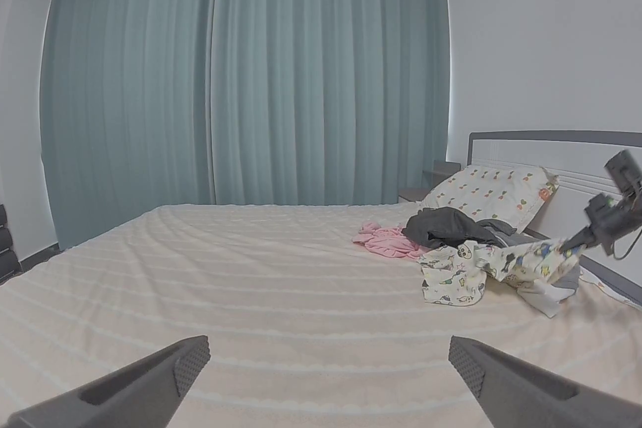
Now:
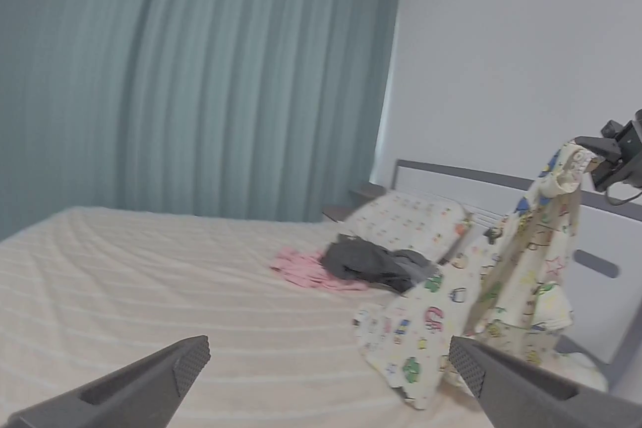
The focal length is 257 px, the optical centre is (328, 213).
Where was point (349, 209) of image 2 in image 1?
[426, 189]
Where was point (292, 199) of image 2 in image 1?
[368, 183]
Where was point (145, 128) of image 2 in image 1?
[221, 129]
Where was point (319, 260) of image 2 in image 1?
[402, 231]
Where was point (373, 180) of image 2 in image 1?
[447, 158]
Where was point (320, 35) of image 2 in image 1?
[374, 20]
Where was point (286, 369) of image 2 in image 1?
[377, 327]
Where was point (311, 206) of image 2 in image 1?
[387, 189]
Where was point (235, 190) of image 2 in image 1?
[312, 179]
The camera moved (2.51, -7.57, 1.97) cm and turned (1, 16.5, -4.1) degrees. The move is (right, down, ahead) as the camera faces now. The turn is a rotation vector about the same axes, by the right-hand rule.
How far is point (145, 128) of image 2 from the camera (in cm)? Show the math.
Match in image 1: (221, 129)
Lens distortion: too large to triangulate
Estimated depth ~ 132.5 cm
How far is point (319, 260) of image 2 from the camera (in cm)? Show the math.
Match in image 1: (402, 231)
Lens distortion: small
With the camera's turn undone = (402, 231) rotated by (-1, -16.5, 4.1) degrees = (325, 237)
Disparity in y = 237 - 260 = -23 px
Pixels from centre = 237 - 213 = 24 px
Depth = (focal length * move down - pixels from centre * move ahead) / disparity = (257 * (-7.57) - 24 * 1.97) / (-23) = (-1945.49 - 47.28) / (-23) = -1992.77 / (-23) = 86.6 cm
